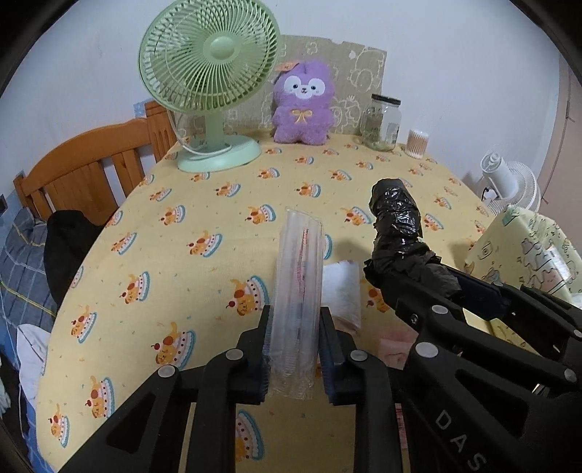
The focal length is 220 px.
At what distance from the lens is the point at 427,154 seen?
0.524m

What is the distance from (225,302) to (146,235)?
14.8cm

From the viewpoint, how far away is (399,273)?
4.29 inches

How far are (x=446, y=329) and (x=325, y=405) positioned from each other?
102 millimetres

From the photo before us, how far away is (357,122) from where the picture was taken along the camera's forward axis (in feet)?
1.719

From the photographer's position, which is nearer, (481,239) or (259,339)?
(259,339)

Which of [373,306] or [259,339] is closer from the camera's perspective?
[259,339]

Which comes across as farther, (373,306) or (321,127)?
(321,127)

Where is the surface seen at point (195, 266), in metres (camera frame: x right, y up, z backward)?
(-0.096, -0.011, -0.203)

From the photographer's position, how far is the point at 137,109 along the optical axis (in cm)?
39.7

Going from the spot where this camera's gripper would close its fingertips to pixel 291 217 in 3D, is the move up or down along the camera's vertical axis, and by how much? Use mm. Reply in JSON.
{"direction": "up", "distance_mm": 56}

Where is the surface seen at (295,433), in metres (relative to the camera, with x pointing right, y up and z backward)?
(0.001, -0.113, -0.109)

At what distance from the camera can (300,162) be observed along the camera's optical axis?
380 mm

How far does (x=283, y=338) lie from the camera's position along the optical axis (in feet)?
0.288

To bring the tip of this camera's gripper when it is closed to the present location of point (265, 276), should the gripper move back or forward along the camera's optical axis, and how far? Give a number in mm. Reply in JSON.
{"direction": "forward", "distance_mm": 68}

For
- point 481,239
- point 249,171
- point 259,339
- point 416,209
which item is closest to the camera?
point 259,339

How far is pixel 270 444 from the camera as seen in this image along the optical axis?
10.2 cm

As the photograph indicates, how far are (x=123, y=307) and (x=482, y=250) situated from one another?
0.362m

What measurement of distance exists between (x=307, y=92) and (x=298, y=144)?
12.4 cm

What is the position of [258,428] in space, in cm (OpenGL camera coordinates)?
(-2.3, -11.0, -11.0)

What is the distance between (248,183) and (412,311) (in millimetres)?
295

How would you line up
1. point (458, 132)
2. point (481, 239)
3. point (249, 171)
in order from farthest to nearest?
point (458, 132) > point (249, 171) > point (481, 239)

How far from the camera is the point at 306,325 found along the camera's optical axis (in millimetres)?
96

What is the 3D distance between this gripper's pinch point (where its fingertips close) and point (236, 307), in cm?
6.4

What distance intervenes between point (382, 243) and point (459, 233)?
0.234m

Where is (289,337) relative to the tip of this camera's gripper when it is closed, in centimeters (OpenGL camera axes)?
(-0.2, 0.0, 4.2)

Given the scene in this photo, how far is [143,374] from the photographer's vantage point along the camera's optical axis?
124 mm
